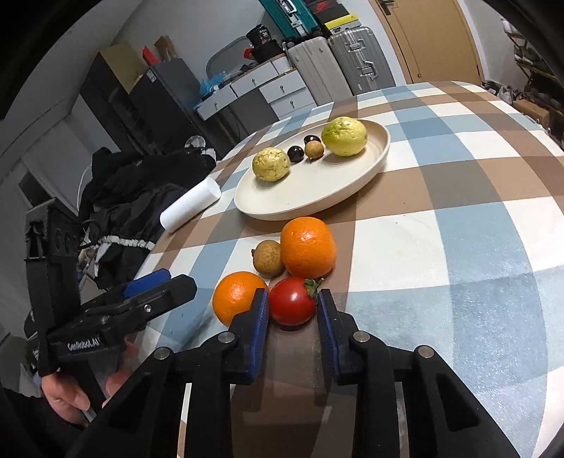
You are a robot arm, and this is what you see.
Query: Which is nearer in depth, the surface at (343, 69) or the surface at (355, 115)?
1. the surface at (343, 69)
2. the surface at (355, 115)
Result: 2.
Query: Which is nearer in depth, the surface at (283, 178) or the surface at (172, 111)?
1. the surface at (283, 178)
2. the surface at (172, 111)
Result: 1.
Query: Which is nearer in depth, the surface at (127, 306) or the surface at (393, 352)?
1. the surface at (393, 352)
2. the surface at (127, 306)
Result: 1.
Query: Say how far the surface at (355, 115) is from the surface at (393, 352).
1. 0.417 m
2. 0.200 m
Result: 1.
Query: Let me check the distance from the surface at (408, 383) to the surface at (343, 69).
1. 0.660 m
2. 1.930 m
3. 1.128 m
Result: 2.
